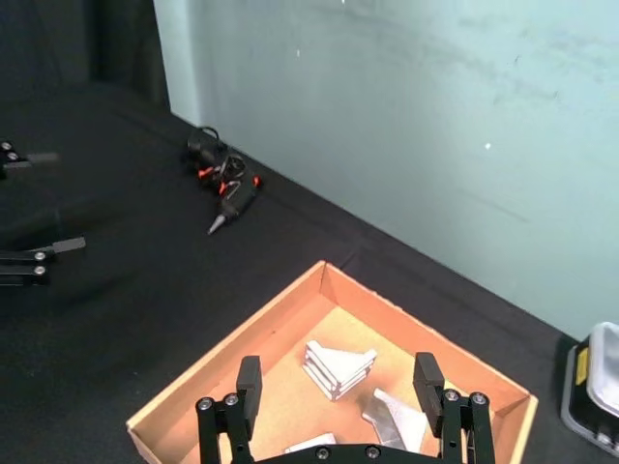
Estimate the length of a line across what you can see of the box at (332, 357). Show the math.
Actual size ≈ 13.6 cm
Edges: (332, 266), (332, 431)
Size in the image = 431 − 266 = 165 px
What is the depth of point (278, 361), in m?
0.31
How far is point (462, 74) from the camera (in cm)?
57.5
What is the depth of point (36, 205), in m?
0.41
